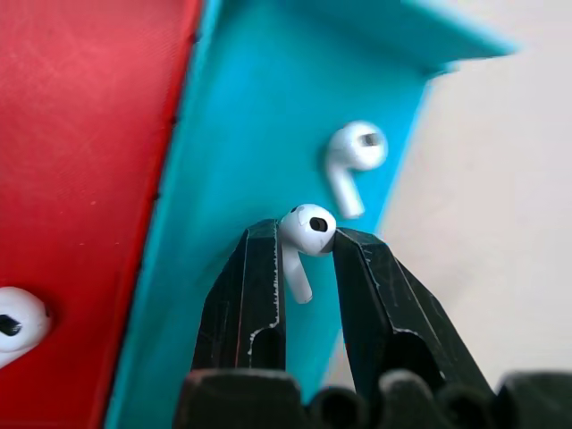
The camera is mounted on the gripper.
1. How far does the camera sit from the earbuds at [307, 228]? (Unit: cm) Number only.
9.3
2. Tell me the distance from the camera to pixel [245, 244]. (Unit: cm) Number only.
8.0
3. Work out how far pixel [189, 200] is from the camera's viewpoint. (Unit: cm) Number only.
9.7
